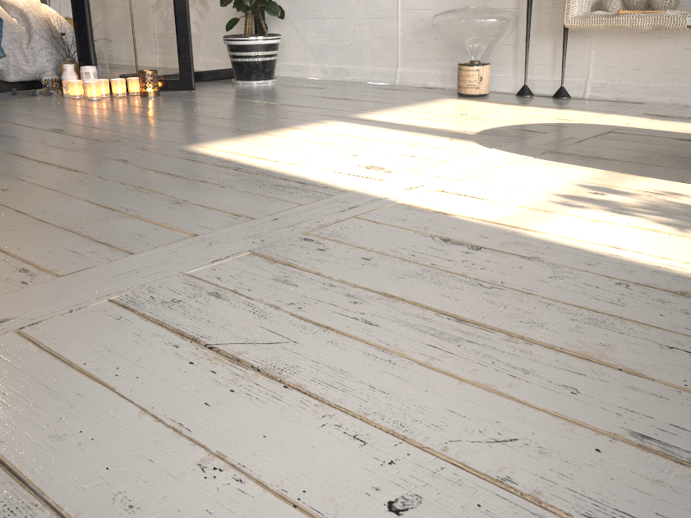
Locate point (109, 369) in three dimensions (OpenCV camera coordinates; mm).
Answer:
(-321, 151, 997)

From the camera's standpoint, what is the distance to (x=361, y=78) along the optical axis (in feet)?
14.7

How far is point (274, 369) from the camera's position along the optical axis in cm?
99

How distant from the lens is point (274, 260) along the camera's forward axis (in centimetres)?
140

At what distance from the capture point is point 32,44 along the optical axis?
418 centimetres

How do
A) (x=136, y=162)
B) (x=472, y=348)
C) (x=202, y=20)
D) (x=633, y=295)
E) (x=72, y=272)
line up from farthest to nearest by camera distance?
(x=202, y=20), (x=136, y=162), (x=72, y=272), (x=633, y=295), (x=472, y=348)

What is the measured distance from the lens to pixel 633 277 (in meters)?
1.28

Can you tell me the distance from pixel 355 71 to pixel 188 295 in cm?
350

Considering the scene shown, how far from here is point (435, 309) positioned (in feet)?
3.84

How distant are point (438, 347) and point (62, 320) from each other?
0.59 metres

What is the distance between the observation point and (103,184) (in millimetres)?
2025

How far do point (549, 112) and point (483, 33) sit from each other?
59cm

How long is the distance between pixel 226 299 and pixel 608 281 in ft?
2.16

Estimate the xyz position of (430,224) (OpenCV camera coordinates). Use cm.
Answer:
(19, -8, 160)

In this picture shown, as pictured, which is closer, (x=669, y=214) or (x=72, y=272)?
(x=72, y=272)

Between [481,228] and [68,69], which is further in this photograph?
[68,69]

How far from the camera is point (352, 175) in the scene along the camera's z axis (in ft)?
6.80

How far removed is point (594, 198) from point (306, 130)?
132 centimetres

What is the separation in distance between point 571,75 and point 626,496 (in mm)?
3198

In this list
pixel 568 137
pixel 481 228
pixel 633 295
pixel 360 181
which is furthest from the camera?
pixel 568 137

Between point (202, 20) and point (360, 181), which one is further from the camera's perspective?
point (202, 20)

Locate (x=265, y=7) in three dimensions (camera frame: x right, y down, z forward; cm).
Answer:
(-48, -150, 426)

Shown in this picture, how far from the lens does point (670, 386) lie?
931mm
